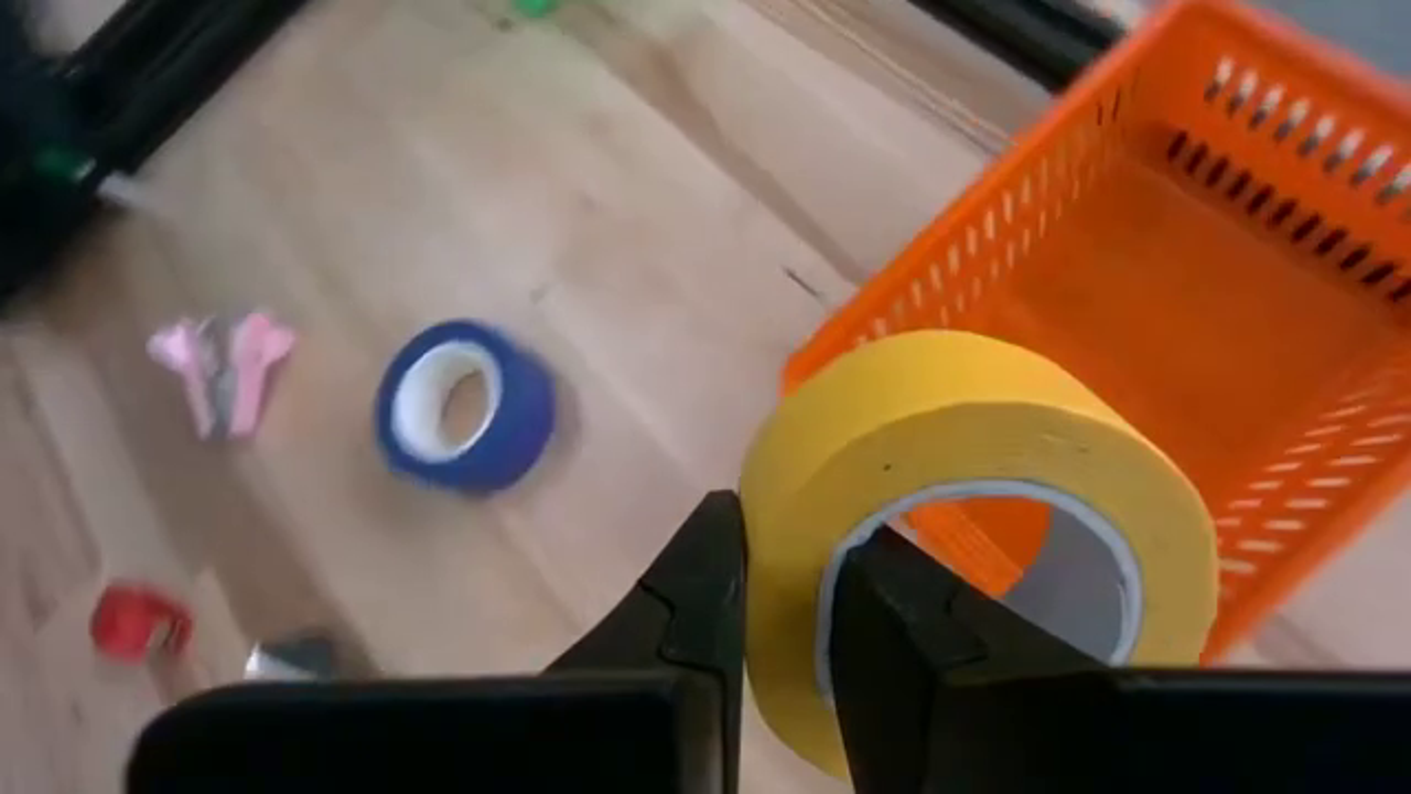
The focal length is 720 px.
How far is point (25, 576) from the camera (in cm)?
32.4
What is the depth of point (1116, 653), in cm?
9.6
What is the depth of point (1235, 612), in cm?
14.9
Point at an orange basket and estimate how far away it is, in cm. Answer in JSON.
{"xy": [1173, 245], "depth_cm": 22.0}
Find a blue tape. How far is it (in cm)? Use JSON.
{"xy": [457, 349], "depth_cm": 26.1}
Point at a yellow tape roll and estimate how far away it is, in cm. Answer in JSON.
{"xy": [942, 415], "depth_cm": 8.0}
